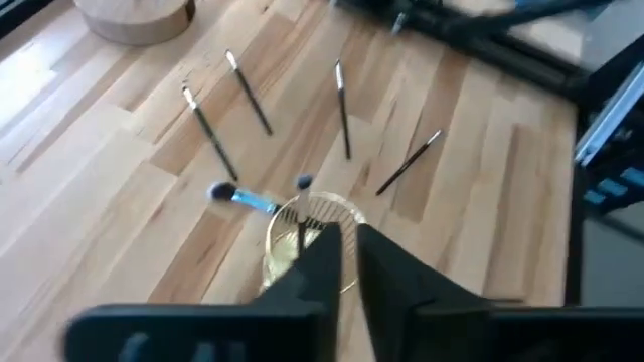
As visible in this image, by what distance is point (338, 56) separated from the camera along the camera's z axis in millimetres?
463

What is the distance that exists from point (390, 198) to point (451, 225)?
0.079 meters

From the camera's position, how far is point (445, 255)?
0.368m

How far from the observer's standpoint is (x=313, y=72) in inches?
17.43

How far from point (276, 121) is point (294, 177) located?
0.079 m

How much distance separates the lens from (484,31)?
0.474m

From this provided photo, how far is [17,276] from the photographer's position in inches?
11.39

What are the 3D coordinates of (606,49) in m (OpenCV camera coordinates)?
(0.487, -0.231, 0.556)

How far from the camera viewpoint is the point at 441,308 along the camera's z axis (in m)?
0.057

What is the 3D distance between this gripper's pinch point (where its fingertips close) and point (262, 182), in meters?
0.269

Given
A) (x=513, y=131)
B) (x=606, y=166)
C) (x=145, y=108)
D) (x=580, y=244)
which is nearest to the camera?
(x=145, y=108)

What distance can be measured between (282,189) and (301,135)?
7.6cm

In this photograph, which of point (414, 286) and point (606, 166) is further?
point (606, 166)

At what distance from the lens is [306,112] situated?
41.5 centimetres

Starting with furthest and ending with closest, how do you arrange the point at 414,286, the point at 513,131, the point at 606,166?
the point at 606,166, the point at 513,131, the point at 414,286

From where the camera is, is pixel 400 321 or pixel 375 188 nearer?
pixel 400 321

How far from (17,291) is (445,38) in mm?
601

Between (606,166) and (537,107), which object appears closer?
(537,107)

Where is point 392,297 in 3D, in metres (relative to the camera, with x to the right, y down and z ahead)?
(0.015, 0.024, 0.070)

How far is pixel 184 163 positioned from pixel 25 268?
16.7 centimetres

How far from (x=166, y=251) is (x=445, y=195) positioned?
1.046ft

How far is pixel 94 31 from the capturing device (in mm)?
406

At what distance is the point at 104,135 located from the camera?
1.168 feet

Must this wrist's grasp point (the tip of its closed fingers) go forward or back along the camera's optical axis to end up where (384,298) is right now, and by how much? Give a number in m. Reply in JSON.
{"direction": "back", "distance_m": 0.035}

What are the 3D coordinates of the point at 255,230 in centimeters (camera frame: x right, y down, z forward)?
(-7.2, 4.9, 34.3)

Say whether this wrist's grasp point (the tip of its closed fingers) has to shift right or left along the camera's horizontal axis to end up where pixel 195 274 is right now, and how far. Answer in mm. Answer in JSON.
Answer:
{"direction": "left", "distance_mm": 135}

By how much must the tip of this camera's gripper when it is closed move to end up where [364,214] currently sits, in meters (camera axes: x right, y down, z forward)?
(0.036, 0.016, 0.262)
